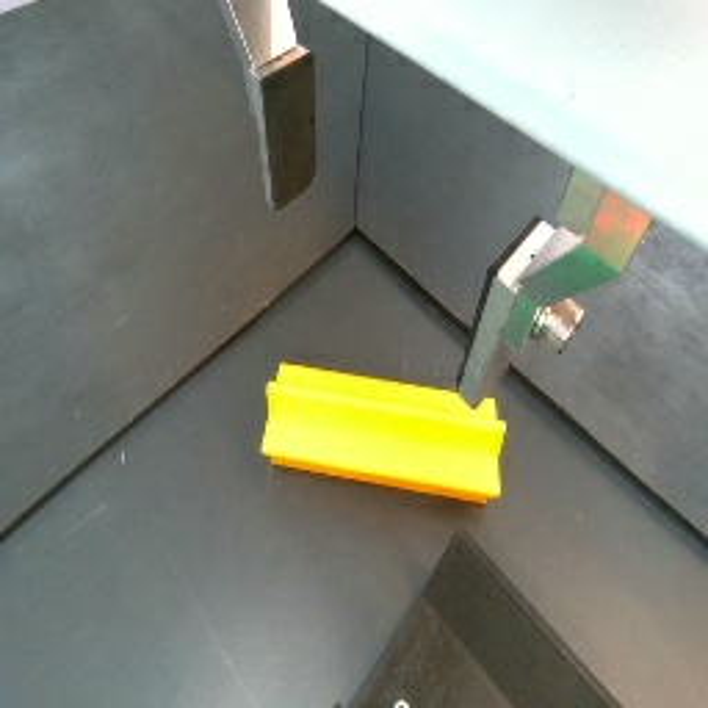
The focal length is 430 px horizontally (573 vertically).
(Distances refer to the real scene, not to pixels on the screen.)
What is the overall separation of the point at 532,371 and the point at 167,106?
31.1cm

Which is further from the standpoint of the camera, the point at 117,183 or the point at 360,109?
the point at 360,109

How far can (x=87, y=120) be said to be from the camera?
292mm

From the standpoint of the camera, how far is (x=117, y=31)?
0.30 metres

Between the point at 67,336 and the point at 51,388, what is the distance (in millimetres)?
28

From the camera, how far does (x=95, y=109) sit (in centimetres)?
29.4

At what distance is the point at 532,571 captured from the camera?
0.27 meters

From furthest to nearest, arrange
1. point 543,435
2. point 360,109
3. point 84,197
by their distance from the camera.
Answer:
point 360,109, point 543,435, point 84,197

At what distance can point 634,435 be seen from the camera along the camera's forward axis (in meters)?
0.29

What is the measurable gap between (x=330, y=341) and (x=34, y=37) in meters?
0.25

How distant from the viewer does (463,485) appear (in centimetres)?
26.4

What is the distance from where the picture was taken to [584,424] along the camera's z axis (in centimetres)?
30.9

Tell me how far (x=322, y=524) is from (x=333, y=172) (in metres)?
0.23

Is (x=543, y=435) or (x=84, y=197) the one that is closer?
(x=84, y=197)

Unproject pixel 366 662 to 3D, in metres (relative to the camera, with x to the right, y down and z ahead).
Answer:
(0.012, 0.133, 0.250)

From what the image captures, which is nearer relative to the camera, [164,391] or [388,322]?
[164,391]

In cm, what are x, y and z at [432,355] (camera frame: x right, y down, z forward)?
(7.1, -0.1, 35.2)

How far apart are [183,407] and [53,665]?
0.14m

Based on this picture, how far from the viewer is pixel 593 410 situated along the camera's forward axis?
30.7 cm

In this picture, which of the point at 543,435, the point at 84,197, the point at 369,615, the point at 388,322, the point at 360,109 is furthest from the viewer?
the point at 360,109

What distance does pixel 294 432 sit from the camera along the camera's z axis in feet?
0.92

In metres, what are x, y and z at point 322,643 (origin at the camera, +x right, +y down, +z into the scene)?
(-0.014, 0.127, 0.255)

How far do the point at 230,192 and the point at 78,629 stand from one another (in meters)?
0.25
